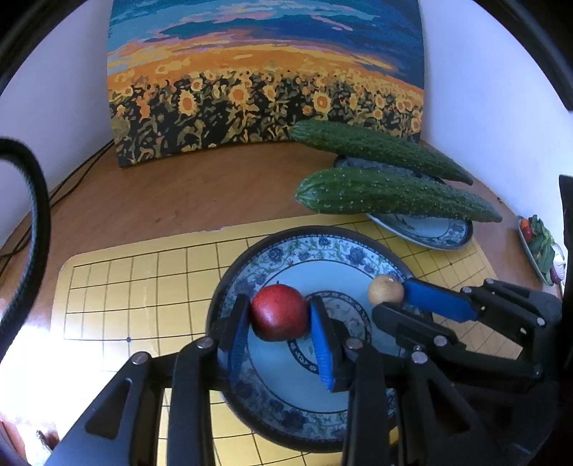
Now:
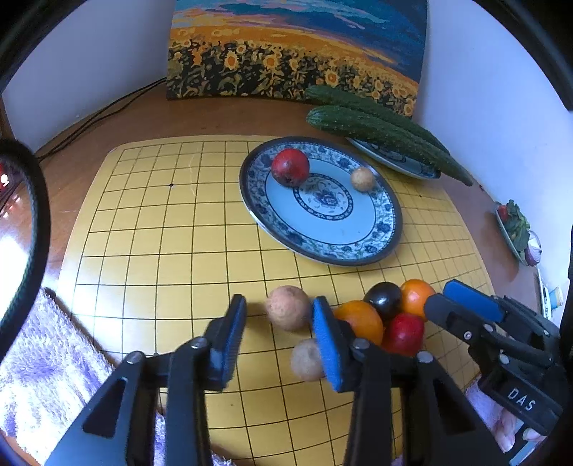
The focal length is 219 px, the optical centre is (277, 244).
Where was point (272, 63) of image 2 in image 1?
[241, 96]
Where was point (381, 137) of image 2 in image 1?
[406, 205]
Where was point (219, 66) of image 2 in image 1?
[173, 114]
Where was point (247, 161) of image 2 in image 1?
[213, 308]
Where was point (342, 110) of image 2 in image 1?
[349, 178]
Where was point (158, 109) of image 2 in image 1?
[110, 186]
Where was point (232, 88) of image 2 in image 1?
[196, 140]
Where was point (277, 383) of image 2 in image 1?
out of view
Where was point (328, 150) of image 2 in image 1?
[332, 240]
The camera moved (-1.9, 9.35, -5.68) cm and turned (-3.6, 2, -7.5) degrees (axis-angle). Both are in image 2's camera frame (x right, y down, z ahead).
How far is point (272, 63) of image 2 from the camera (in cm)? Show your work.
In image 1: (241, 96)
Lens distortion: too large to triangulate
Estimated depth ≈ 26.2 cm
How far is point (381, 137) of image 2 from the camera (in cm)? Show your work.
In image 1: (406, 205)
Lens distortion: too large to triangulate
Estimated depth ≈ 20.3 cm
